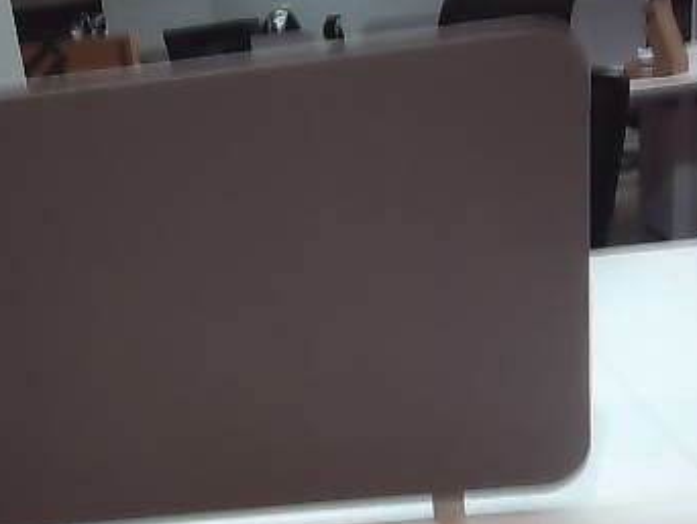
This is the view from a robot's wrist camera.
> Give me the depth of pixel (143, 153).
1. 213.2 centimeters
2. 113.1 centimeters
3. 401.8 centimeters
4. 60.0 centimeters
4.
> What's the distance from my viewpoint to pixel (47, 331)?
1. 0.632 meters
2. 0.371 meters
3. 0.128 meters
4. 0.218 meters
1.
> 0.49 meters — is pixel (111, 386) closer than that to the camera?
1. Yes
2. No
2.
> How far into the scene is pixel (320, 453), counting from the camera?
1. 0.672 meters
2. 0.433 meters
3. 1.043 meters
1.
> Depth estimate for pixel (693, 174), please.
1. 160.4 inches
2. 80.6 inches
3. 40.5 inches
1.
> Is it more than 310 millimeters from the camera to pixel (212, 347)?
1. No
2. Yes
2.
